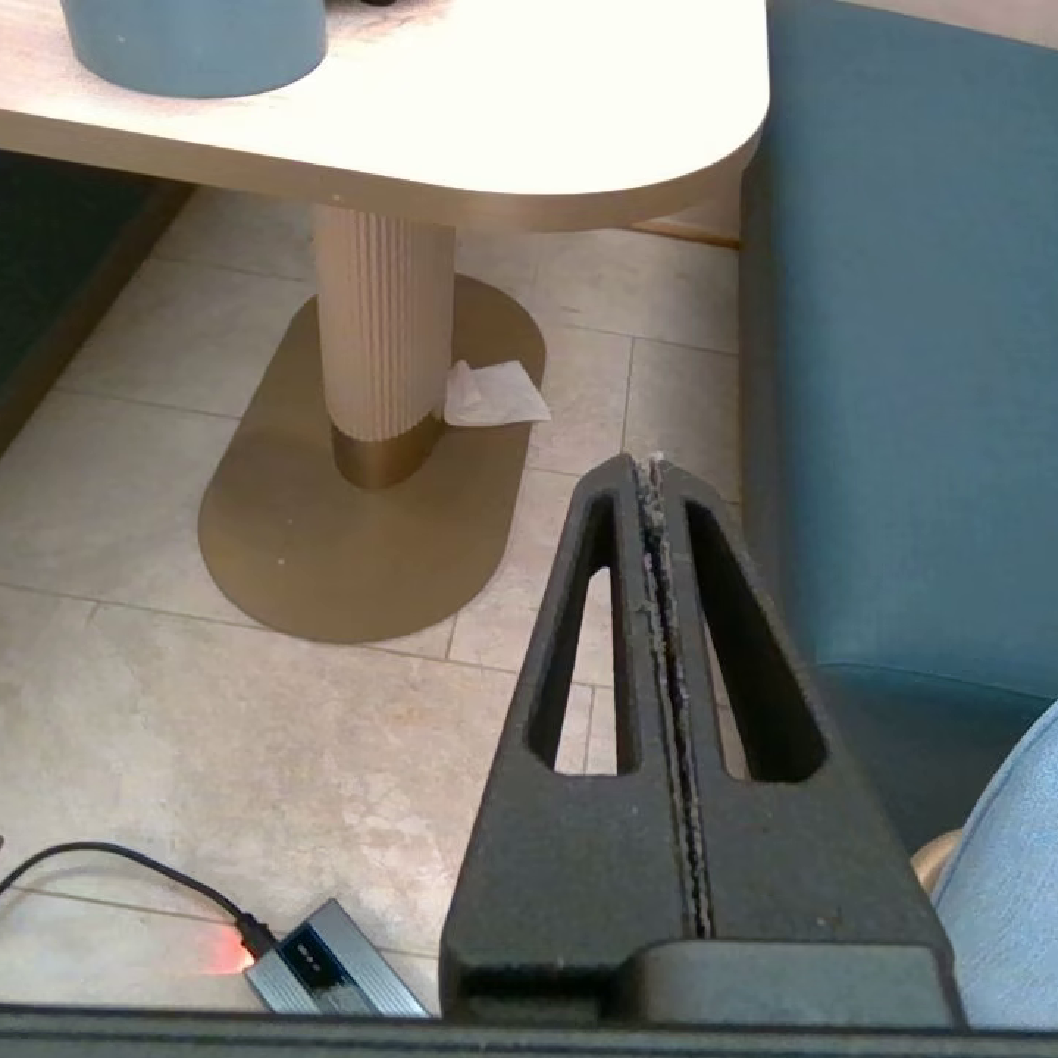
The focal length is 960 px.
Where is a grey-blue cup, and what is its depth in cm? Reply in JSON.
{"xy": [202, 49], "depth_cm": 41.7}
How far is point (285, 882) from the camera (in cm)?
90.2
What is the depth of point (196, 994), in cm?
82.9
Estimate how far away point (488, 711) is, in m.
1.049
